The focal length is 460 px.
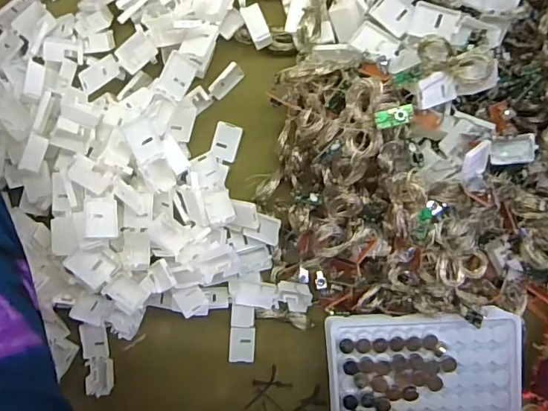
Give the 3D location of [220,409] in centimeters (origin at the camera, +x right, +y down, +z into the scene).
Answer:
(-4.3, 16.1, 36.3)

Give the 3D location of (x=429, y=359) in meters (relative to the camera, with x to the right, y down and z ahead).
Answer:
(0.108, 0.106, 0.318)

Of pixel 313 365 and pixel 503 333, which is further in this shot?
pixel 313 365

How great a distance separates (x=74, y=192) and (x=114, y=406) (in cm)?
18.8

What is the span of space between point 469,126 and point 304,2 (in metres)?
0.136

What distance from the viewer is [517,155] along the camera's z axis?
30.3 cm

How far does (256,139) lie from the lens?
0.343 meters

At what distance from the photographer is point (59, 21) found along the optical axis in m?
0.331

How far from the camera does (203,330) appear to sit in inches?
13.95

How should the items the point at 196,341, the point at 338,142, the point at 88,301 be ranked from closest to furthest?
the point at 338,142 → the point at 88,301 → the point at 196,341

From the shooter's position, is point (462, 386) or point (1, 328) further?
point (462, 386)

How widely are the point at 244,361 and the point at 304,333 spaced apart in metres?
0.051

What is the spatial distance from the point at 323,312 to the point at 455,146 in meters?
0.152

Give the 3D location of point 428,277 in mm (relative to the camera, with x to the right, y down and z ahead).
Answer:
(109, 51, 327)

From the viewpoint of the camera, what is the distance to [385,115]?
266 millimetres

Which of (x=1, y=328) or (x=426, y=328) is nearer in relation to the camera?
(x=1, y=328)

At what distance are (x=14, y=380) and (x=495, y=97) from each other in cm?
30.8

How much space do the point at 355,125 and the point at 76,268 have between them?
0.640ft

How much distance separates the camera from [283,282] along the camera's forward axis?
1.107 ft

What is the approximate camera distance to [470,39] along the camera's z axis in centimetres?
27.8

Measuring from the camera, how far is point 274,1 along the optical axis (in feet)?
1.069

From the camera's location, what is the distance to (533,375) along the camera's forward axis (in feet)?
1.124

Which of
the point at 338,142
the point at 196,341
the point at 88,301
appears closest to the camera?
the point at 338,142
